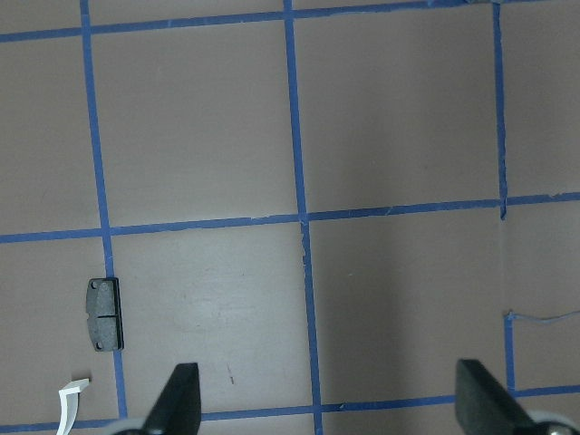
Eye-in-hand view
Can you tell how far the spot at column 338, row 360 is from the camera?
It's 519 mm away.
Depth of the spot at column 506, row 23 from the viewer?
Maybe 495 mm.
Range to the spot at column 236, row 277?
It's 513 mm away.
